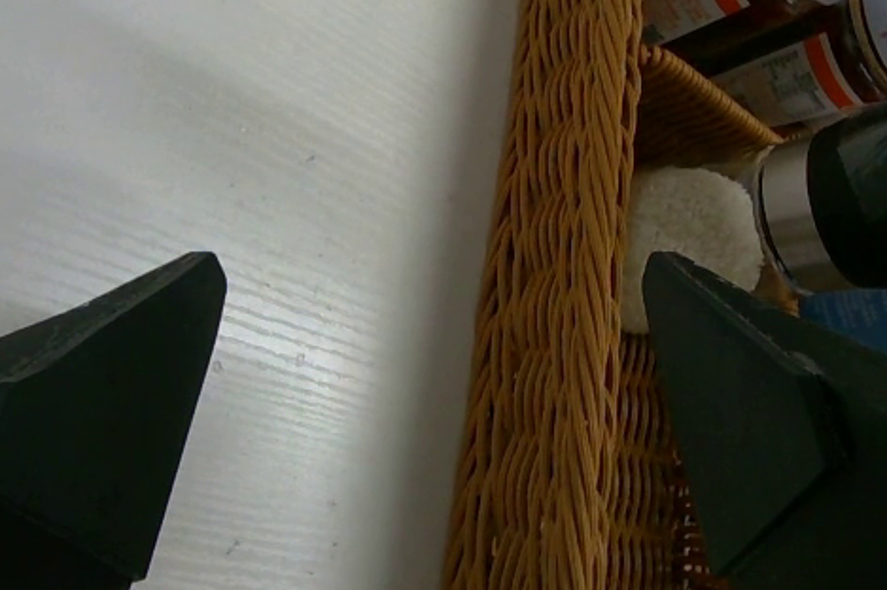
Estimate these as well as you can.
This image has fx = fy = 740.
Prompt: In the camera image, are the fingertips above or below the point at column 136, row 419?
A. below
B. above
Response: B

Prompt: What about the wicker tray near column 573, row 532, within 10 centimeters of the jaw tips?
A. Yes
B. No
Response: A

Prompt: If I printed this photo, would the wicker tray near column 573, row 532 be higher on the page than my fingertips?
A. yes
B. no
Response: B

